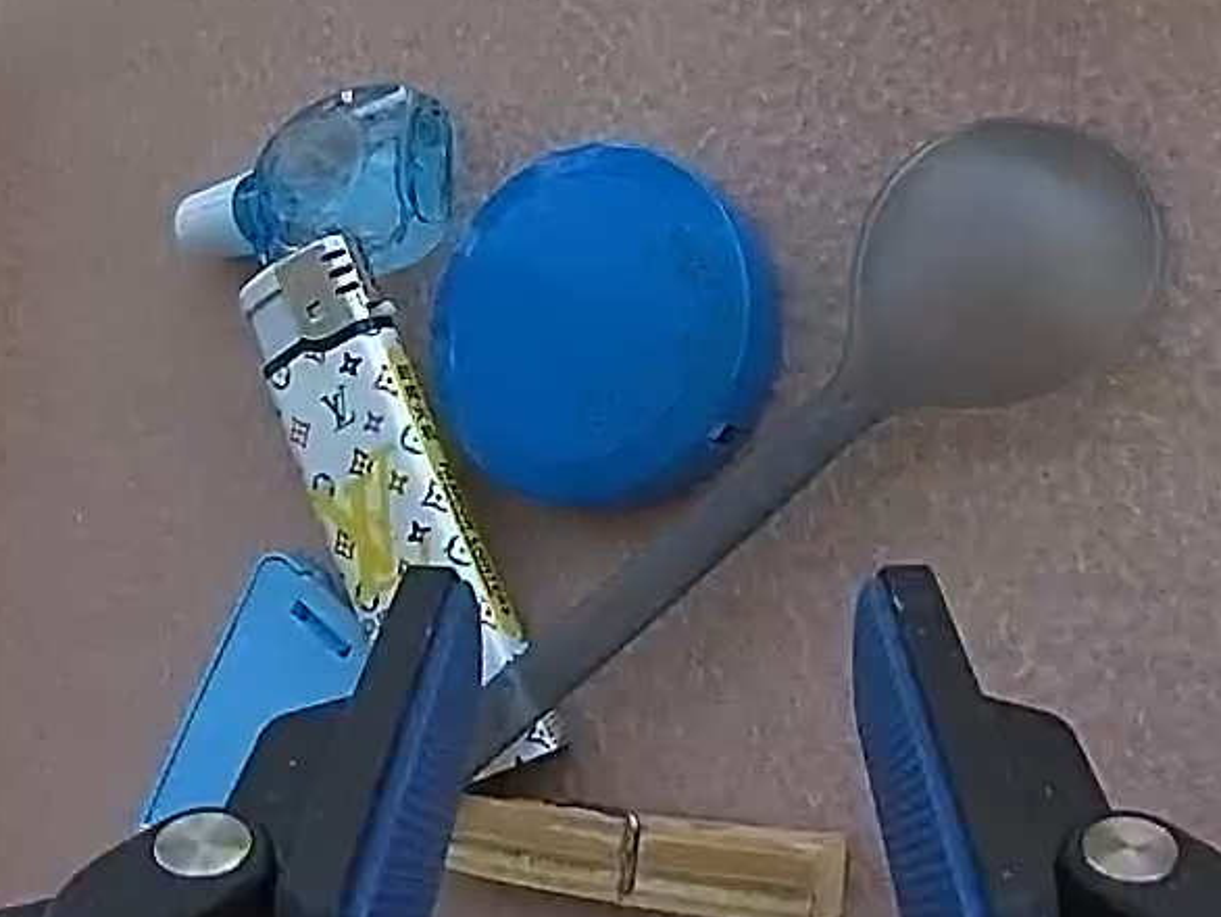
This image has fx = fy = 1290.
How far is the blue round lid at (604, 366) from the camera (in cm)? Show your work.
True size ≈ 4.9 cm
Edge pixels: (604, 142), (604, 507)
Size in pixels = 507 − 142 = 365 px
Depth = focal length × true size / size in pixels = 1290 × 4.9 / 365 = 17.3 cm
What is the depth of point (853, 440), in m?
0.160
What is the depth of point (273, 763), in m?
0.087
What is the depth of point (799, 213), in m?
0.173
